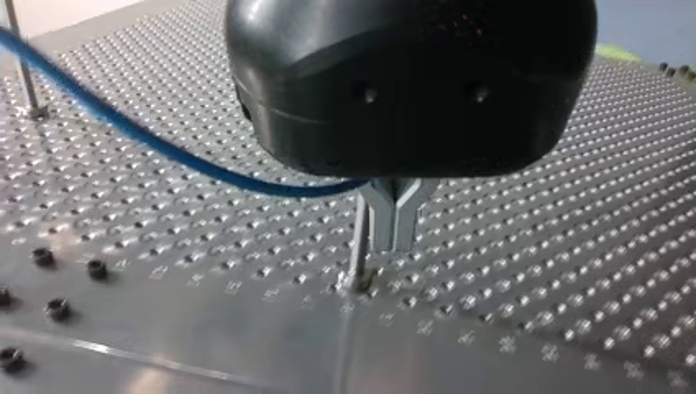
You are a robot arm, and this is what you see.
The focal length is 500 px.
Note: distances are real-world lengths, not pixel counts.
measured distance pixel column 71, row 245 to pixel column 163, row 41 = 392 millimeters
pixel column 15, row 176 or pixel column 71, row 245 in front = Pixel column 71, row 245
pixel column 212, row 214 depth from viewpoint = 309 millimeters
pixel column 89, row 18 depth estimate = 631 millimeters
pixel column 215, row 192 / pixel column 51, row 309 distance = 126 millimeters
